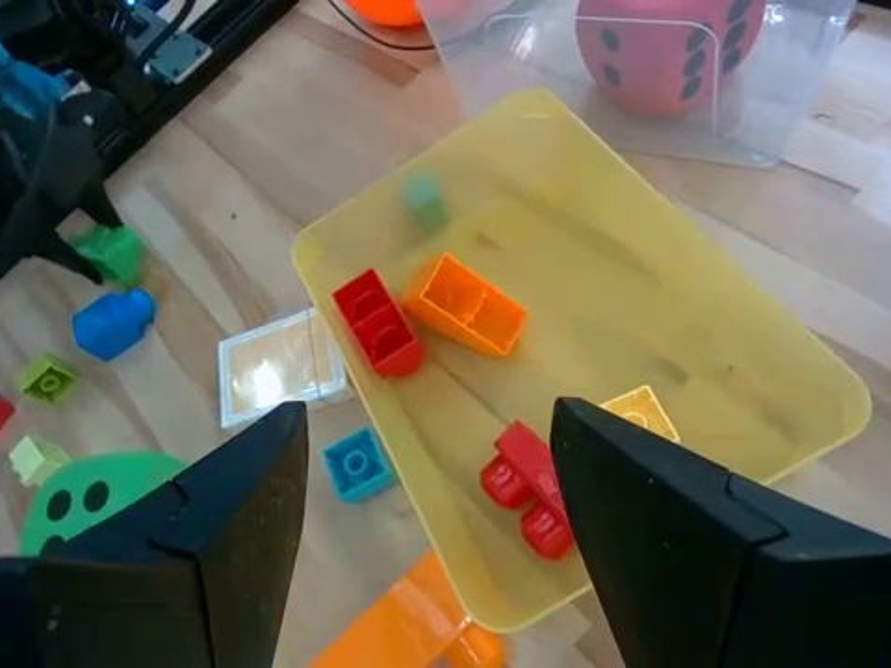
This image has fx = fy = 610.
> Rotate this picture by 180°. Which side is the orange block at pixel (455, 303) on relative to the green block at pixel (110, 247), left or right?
Left.
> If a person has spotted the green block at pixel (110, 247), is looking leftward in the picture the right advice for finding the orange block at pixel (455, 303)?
No.
